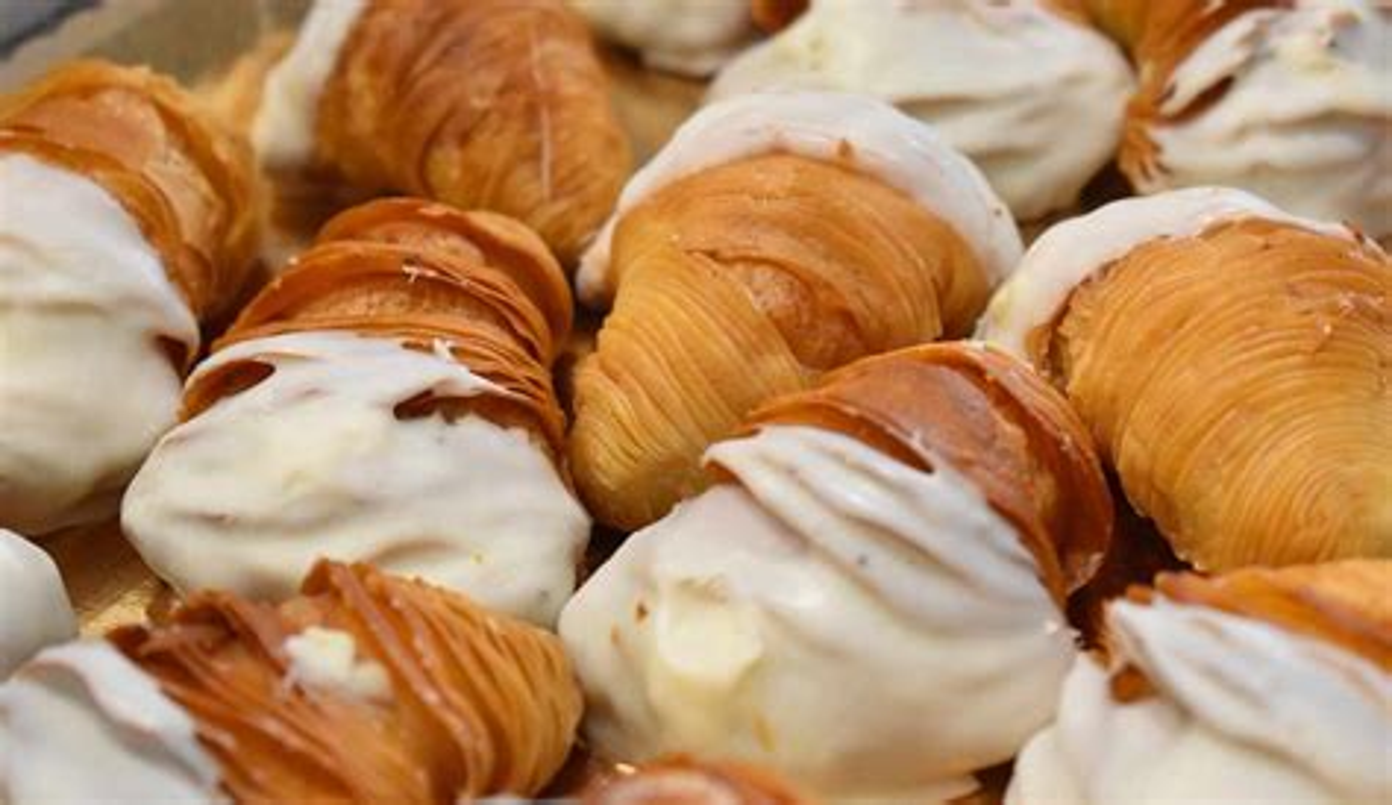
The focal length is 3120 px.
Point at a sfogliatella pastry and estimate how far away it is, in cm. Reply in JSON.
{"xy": [377, 418], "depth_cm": 57.1}
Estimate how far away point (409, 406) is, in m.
0.58
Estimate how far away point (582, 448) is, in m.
0.60
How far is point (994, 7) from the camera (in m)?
0.68
